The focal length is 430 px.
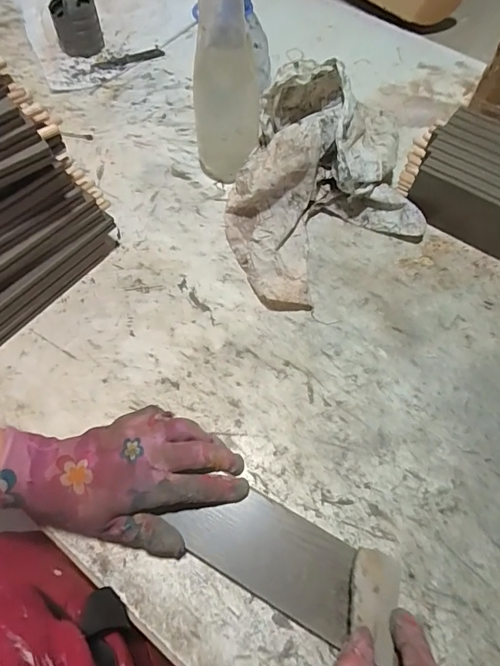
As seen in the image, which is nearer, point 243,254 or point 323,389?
point 323,389

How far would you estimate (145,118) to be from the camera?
588 millimetres

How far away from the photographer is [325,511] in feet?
1.200

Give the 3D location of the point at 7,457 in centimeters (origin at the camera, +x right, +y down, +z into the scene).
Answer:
(-17.5, 9.0, 30.7)

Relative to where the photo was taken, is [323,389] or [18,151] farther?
[323,389]

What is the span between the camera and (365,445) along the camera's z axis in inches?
15.38

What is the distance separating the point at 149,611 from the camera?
1.085ft

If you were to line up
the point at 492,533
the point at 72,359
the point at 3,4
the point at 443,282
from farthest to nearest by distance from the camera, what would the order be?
the point at 3,4, the point at 443,282, the point at 72,359, the point at 492,533

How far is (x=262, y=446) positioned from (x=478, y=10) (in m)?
0.761

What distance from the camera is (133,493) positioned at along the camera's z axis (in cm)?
32.0

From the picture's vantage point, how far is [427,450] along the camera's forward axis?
0.390 meters

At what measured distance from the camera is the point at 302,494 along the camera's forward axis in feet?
1.218

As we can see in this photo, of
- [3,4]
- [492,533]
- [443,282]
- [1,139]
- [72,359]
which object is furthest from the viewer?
[3,4]

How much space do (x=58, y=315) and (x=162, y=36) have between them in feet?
1.569

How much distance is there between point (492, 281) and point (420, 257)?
8.1 cm

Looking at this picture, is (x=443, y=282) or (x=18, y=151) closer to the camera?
(x=18, y=151)

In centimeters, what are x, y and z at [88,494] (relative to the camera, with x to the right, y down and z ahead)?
(-12.0, 12.0, 31.6)

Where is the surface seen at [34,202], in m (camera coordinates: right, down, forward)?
(-0.193, -0.117, 0.381)

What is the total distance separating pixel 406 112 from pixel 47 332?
53.4 centimetres

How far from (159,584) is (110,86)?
25.00 inches

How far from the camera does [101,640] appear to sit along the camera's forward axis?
281mm

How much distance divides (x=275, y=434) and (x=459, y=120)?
408mm

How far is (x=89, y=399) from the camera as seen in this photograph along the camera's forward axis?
0.406 metres
